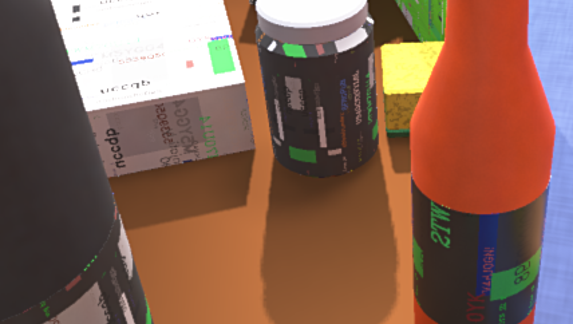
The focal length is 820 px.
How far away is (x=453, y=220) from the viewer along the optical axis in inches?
13.24

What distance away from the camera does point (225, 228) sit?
51.2 cm

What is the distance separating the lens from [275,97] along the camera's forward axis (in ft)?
1.668

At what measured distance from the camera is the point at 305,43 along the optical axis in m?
0.474

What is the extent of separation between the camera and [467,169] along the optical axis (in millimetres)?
317

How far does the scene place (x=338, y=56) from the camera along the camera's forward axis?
0.478m

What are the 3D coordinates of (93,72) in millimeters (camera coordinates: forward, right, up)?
(566, -130, 60)

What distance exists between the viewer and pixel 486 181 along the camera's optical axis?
318 millimetres

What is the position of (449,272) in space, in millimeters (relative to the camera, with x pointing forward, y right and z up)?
(356, 71, -48)

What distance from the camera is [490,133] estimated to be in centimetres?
30.9
